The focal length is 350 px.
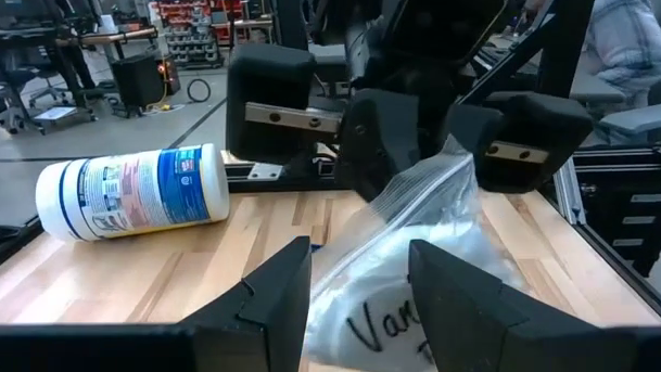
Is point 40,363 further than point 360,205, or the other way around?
point 360,205

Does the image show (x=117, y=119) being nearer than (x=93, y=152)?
No

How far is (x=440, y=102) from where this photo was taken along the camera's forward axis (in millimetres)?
187

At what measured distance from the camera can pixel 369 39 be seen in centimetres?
18.8

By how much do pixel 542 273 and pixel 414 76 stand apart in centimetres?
30.3

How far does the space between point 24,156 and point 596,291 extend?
3896 mm

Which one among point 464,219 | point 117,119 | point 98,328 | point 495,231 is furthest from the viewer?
point 117,119

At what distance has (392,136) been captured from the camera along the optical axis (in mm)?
160

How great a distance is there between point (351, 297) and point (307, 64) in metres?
0.106

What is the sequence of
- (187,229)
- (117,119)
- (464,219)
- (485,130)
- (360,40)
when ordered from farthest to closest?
(117,119) > (187,229) > (360,40) > (485,130) > (464,219)

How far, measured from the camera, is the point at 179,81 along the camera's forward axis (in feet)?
15.497

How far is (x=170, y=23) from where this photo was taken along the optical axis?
482.1cm

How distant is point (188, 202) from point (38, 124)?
159.27 inches

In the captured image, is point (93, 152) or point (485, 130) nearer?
point (485, 130)

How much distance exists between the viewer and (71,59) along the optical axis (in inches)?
147.45

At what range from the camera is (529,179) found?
213 millimetres

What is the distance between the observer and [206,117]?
11.905 feet

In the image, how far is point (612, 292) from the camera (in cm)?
34.4

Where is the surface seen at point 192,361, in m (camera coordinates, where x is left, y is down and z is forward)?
(0.014, 0.018, 0.036)

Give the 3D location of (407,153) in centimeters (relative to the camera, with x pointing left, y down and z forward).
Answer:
(-3.4, -1.4, 15.8)

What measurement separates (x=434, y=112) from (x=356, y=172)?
5.3 cm

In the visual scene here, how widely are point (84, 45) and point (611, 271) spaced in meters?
4.673

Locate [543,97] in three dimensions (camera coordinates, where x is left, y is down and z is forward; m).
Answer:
(-0.114, -0.048, 0.189)
